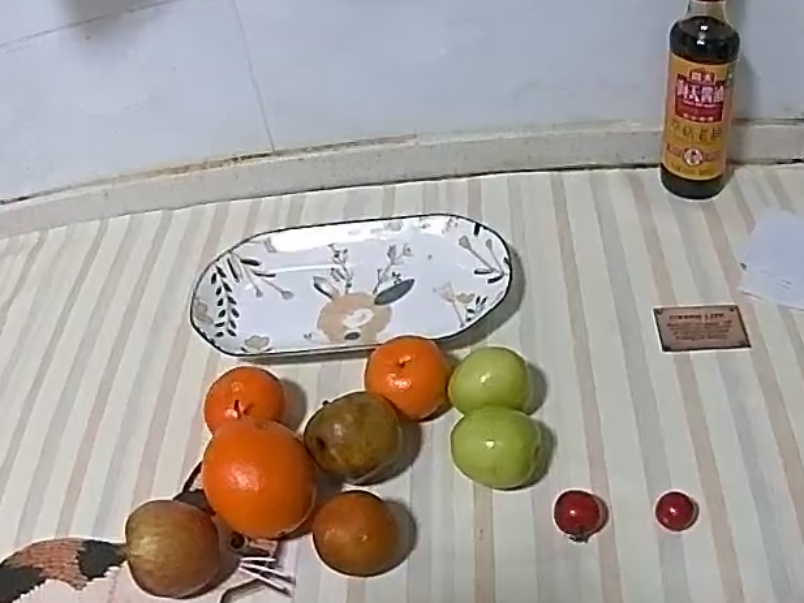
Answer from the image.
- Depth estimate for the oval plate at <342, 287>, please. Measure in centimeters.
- about 71.9 cm
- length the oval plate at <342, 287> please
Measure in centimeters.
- about 29.1 cm
